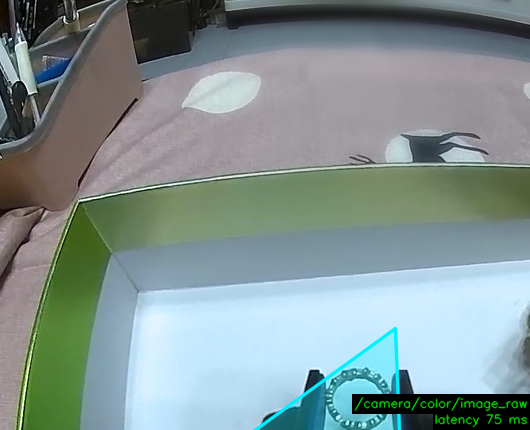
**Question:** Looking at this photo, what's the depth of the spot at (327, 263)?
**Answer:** I'd say 187 mm.

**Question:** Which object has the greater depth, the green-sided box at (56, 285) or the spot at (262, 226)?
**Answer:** The spot at (262, 226), it's more distant.

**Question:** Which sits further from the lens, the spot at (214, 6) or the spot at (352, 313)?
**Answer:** I'd go with the spot at (214, 6).

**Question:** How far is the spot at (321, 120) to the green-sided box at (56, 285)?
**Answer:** approx 224 mm

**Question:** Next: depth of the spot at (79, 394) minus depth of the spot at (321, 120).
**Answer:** That's about -164 mm.

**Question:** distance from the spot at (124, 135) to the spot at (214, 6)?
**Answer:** Approximately 1585 mm.

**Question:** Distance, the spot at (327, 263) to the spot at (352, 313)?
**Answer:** ~27 mm

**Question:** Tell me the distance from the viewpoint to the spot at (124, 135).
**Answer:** 318 mm or so.

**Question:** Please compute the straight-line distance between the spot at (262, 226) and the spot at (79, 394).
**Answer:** About 103 mm, straight-line.

